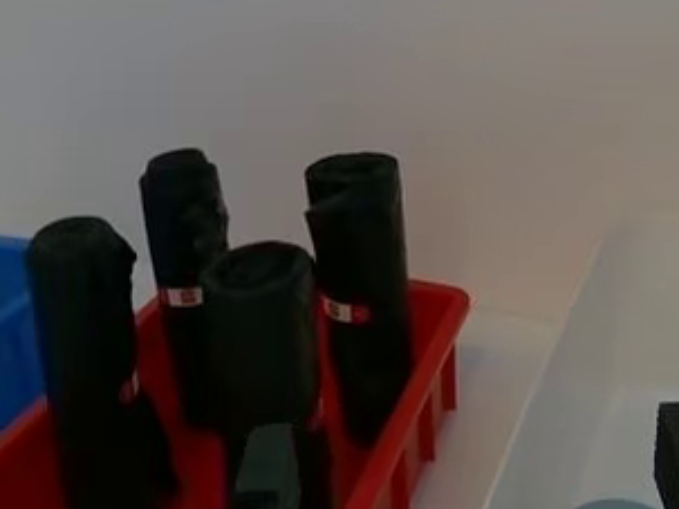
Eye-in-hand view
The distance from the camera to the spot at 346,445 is 19.6 in.
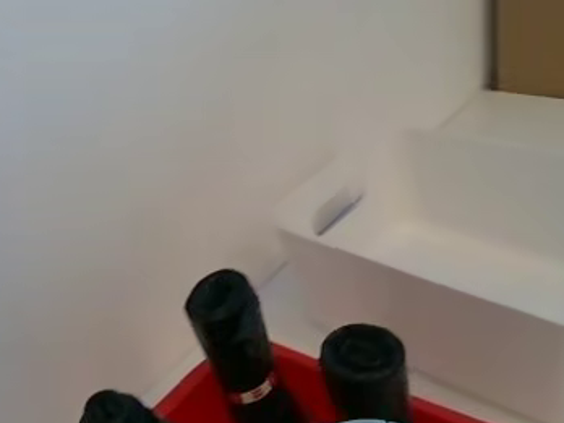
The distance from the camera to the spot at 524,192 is 22.3 in.
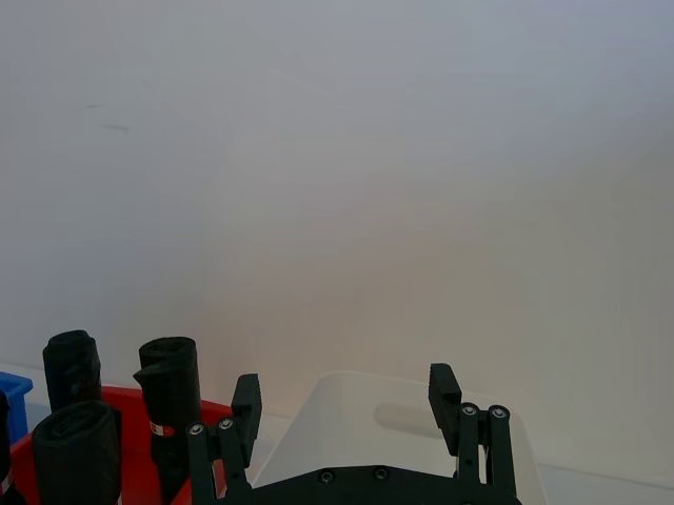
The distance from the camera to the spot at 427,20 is 15.3 in.
